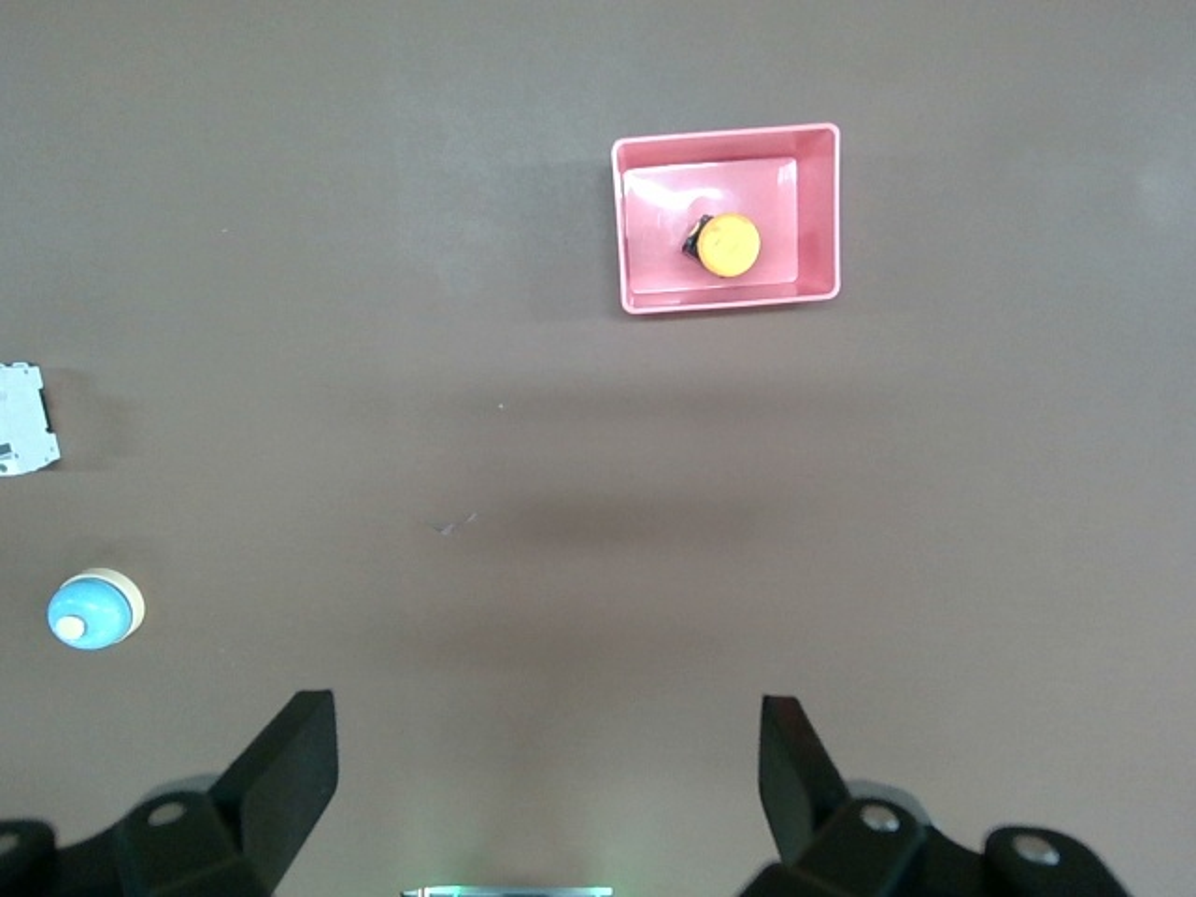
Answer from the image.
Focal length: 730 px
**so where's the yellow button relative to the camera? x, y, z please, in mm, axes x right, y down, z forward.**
(80, -132, 454)

